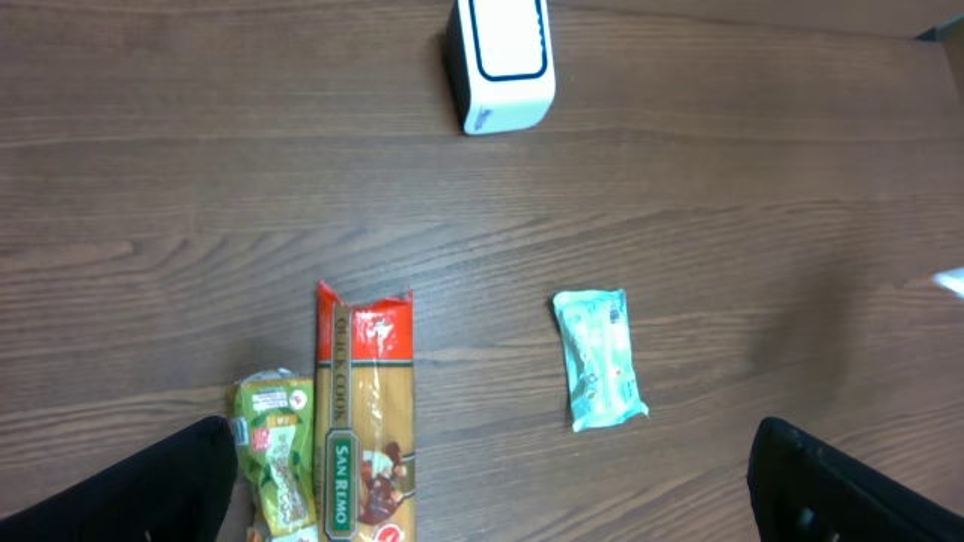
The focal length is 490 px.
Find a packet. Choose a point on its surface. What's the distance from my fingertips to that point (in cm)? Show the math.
Where the fingertips would meet: pixel (479, 445), depth ≈ 9.5 cm
Packet: pixel (607, 404), depth ≈ 47.3 cm
Forward = object depth - fingertip depth = 47.3 - 9.5 = 37.8 cm
Right of the fingertips ≈ 12.0 cm
Down from the fingertips ≈ 9.4 cm
Total distance = sqrt(forward^2 + right^2 + down^2) = sqrt(37.8^2 + 12.0^2 + 9.4^2) = 40.8 cm
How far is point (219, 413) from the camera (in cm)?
38.6
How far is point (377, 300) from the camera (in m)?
0.441
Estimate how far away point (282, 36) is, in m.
0.464
